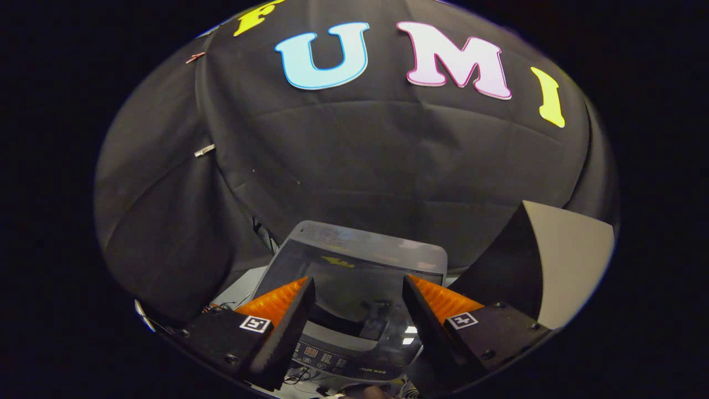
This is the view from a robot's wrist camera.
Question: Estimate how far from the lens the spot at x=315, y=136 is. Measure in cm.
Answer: about 58 centimetres

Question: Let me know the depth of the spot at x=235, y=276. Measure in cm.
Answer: about 103 centimetres

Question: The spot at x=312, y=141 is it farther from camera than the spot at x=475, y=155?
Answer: yes

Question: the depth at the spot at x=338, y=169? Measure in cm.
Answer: about 65 centimetres

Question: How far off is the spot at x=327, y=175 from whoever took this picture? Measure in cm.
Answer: about 68 centimetres

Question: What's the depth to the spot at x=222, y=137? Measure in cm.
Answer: about 62 centimetres

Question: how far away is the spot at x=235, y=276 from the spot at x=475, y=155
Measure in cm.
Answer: about 163 centimetres

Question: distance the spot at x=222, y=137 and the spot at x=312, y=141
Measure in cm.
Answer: about 50 centimetres

